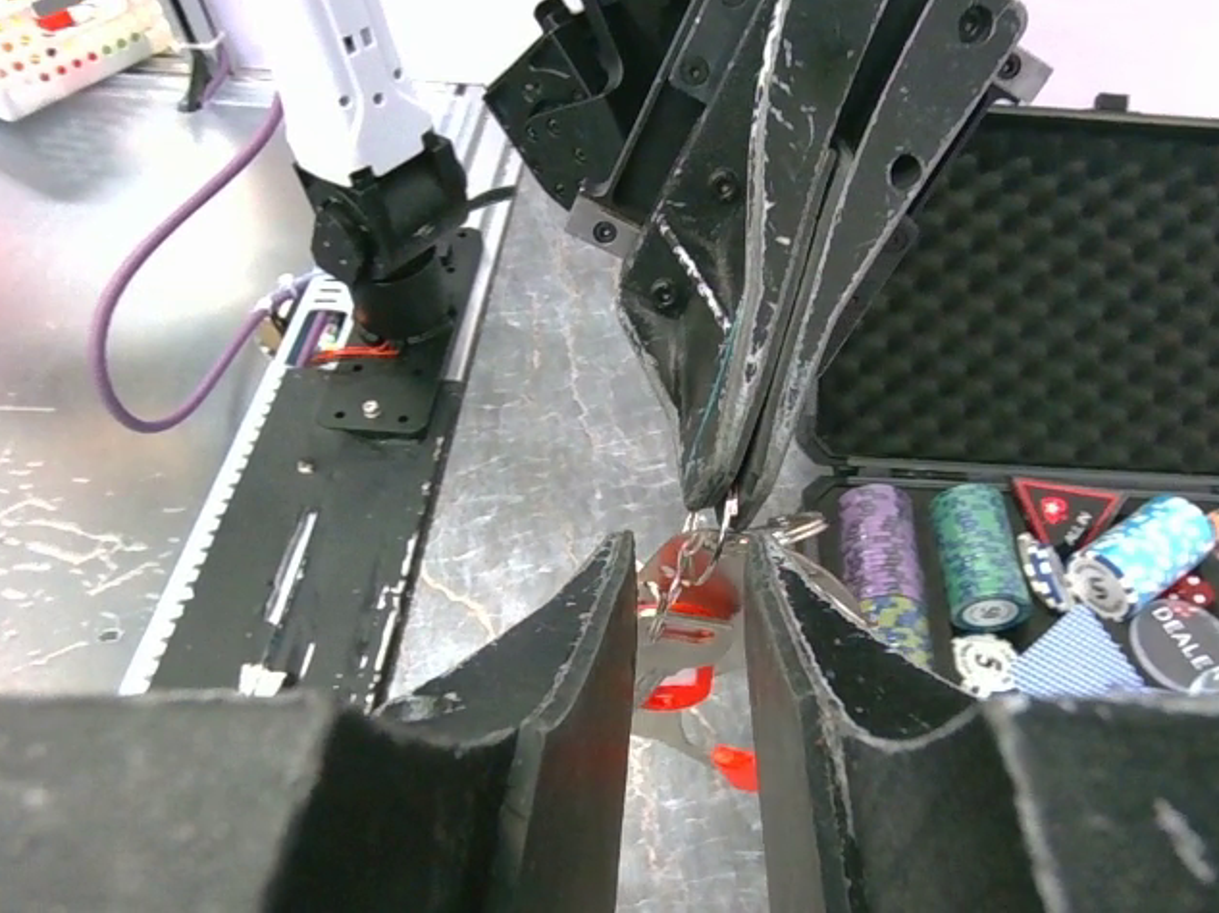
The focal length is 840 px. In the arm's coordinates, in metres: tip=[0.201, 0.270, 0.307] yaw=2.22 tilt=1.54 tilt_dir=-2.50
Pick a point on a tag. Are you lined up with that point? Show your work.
Tag: pixel (1067, 509)
Where the gripper would land, going straight down: (684, 590)
Gap right in the picture ≈ 0.223 m
Gap up in the picture ≈ 0.173 m
Picture right, in the arm's axes = (cos(yaw), sin(yaw)) = (cos(2.22), sin(2.22)) = (-0.605, 0.797)
Picture up, in the arm's axes = (-sin(yaw), cos(yaw)) = (-0.797, -0.605)
Move = gap right · picture right + gap up · picture up = 0.223 · (-0.605, 0.797) + 0.173 · (-0.797, -0.605) = (-0.273, 0.073) m
Target = tip + move = (0.201, 0.270) + (-0.273, 0.073) = (-0.072, 0.343) m
Length of the move = √((-0.273)² + 0.073²) = 0.283 m
Lined up (within 0.02 m)? 0.283 ≥ 0.02, so no
